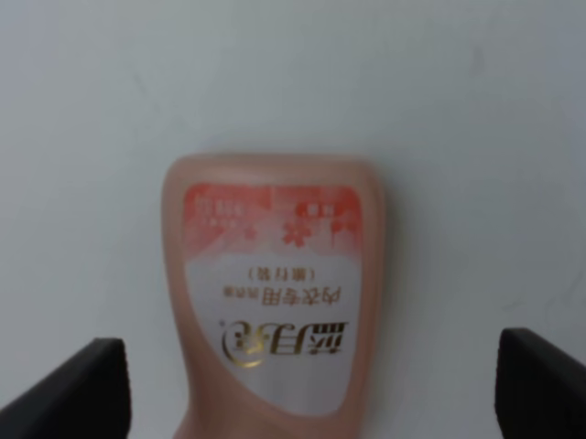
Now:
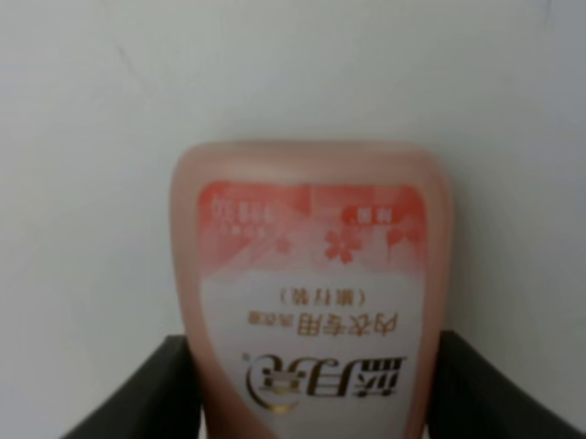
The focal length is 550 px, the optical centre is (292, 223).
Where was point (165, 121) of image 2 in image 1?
[169, 131]
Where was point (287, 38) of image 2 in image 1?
[272, 66]
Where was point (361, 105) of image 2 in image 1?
[331, 122]
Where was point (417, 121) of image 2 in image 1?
[377, 136]
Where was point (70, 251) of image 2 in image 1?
[83, 240]
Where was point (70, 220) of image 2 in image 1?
[85, 213]
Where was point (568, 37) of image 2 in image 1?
[497, 70]
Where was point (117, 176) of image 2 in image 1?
[127, 176]
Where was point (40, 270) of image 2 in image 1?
[57, 255]
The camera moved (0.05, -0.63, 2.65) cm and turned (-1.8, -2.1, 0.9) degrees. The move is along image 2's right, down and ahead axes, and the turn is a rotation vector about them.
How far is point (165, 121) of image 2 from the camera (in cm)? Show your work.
In image 1: (169, 131)
Lens distortion: small
Without the rotation = (169, 131) rotated by (1.8, 2.1, -0.9) degrees = (188, 116)
Parallax in x = 188 - 165 = 23 px
Pixels from centre = 188 - 292 = -104 px
Depth = (focal length × move right - pixels from centre × move ahead) / parallax = (550 × 0.05 - (-104) × 2.65) / 23 = (27.5 - (-275.6)) / 23 = 303.1 / 23 = 13.2 cm
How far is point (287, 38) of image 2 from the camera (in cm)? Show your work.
In image 1: (272, 66)
Lens distortion: small
Without the rotation = (272, 66) rotated by (1.8, 2.1, -0.9) degrees = (289, 47)
Parallax in y = 47 - 38 = 9 px, too small to triangulate
Estimated depth ≈ 12.5 cm
